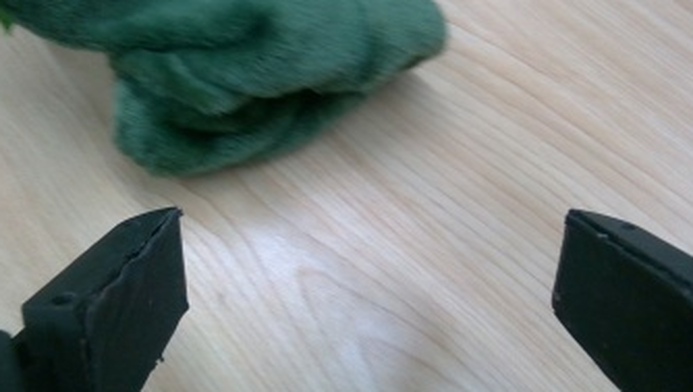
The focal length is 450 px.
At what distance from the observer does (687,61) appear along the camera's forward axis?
0.669 feet

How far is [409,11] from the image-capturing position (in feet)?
0.436

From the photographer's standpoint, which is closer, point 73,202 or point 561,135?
point 73,202

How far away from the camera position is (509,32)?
7.82 inches

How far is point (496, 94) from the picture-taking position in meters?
0.183

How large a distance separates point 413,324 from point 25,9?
0.134 meters

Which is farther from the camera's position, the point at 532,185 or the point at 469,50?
the point at 469,50

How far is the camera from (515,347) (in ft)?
0.461

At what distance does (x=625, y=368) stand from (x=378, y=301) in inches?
2.93

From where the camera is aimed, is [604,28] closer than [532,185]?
No

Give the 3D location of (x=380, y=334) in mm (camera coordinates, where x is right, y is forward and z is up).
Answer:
(10, 137, -42)

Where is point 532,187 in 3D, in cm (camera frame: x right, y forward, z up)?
(6.7, 16.6, 0.3)

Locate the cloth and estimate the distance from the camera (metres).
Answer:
(233,46), 0.114 metres

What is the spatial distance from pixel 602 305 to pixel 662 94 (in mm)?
155

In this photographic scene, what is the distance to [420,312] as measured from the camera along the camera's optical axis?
14.2 centimetres

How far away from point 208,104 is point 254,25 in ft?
0.076

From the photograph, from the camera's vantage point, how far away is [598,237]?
0.081 meters

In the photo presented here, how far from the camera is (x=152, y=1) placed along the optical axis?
0.112 metres
